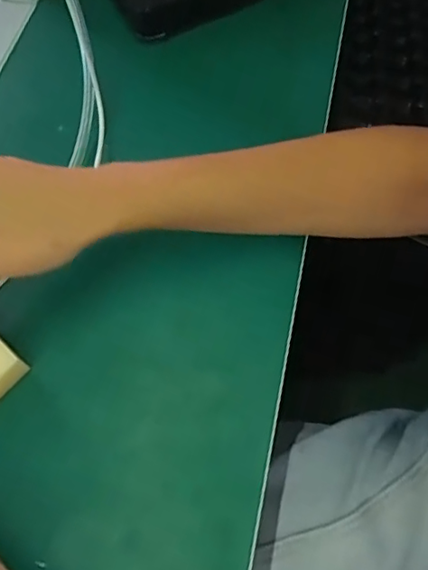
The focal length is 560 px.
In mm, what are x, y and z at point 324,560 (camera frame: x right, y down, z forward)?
(76, 188, 417)

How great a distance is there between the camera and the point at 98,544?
0.34 meters

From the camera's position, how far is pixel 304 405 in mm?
1060

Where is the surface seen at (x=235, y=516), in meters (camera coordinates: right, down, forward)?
(0.012, 0.134, 0.348)

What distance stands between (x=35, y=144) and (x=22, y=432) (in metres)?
0.23

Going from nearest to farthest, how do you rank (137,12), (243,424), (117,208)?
1. (117,208)
2. (243,424)
3. (137,12)

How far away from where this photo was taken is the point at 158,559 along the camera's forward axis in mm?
336

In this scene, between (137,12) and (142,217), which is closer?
(142,217)

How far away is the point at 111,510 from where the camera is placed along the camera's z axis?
34.7 cm

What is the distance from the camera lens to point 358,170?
0.35m

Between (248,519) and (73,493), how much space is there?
10.5cm

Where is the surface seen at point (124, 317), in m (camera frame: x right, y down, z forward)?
(-0.061, 0.021, 0.381)

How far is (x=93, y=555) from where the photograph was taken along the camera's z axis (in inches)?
13.19

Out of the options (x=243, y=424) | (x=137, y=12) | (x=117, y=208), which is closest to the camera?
(x=117, y=208)

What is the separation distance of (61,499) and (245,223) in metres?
0.20

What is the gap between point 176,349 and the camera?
376 mm

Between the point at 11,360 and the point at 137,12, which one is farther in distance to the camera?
the point at 137,12

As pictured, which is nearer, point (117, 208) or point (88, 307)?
point (117, 208)

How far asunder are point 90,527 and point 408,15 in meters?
0.57

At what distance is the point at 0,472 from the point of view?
354mm

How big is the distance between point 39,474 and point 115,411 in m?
0.06

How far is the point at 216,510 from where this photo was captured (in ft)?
1.15

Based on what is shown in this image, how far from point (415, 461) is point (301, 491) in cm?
9.7
